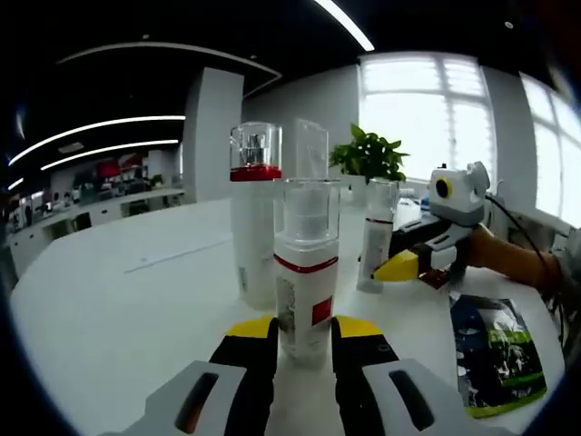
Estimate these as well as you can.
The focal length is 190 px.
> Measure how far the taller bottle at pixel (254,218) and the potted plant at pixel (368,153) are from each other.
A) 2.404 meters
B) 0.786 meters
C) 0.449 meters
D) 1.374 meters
B
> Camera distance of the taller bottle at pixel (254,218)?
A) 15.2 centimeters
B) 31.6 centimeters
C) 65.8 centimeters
A
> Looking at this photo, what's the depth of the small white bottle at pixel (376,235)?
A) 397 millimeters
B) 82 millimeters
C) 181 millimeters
C
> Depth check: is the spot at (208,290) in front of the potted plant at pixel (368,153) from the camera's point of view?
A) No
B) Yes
B
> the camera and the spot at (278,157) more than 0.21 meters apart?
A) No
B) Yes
A
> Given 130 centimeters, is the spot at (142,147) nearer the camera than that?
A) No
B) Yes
A
